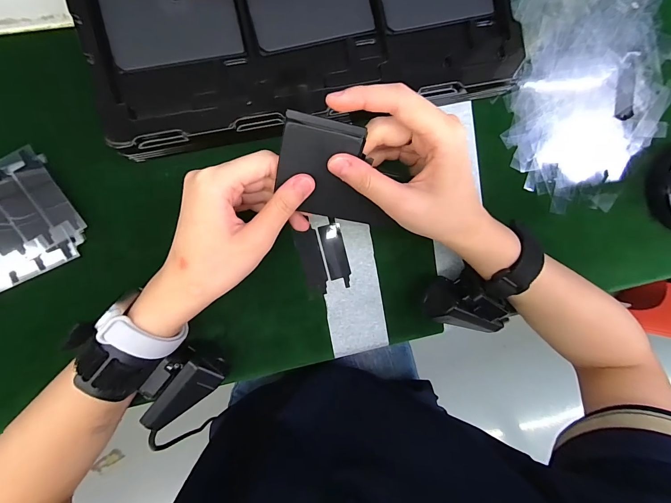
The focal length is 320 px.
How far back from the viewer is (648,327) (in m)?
1.02

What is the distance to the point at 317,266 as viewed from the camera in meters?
0.29

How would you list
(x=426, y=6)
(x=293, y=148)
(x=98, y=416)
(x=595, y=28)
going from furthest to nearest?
(x=595, y=28)
(x=426, y=6)
(x=98, y=416)
(x=293, y=148)

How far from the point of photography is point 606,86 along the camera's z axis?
306mm

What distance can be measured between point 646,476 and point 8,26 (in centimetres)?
55.3

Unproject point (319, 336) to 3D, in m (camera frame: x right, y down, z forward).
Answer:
(-0.015, 0.076, 0.294)

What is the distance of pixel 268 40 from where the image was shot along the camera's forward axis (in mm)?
243

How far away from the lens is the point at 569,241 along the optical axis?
0.32 meters

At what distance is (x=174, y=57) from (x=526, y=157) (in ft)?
1.00

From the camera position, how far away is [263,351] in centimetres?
28.9

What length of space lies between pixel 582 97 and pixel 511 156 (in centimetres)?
8.7

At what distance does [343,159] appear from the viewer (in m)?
0.20

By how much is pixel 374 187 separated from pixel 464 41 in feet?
0.54

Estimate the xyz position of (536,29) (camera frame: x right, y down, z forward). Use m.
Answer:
(0.183, -0.202, 0.296)

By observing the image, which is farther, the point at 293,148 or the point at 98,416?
the point at 98,416

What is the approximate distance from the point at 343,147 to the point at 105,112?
0.556ft

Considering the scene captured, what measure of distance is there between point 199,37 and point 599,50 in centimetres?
35.4

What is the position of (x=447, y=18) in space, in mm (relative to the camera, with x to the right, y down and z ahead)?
(89, -184, 258)

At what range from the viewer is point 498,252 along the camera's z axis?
23.6cm

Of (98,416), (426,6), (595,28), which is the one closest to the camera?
(98,416)

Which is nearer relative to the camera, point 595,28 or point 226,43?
point 226,43

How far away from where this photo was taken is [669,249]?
33.6 cm

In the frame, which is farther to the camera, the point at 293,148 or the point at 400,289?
the point at 400,289
